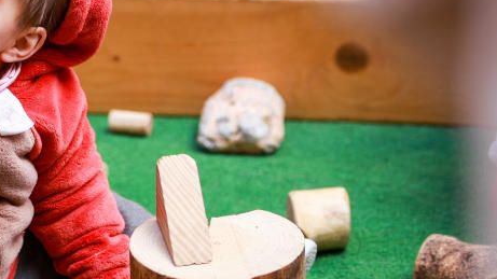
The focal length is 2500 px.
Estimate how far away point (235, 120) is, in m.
2.950
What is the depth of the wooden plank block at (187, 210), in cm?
243.7
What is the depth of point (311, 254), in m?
2.692
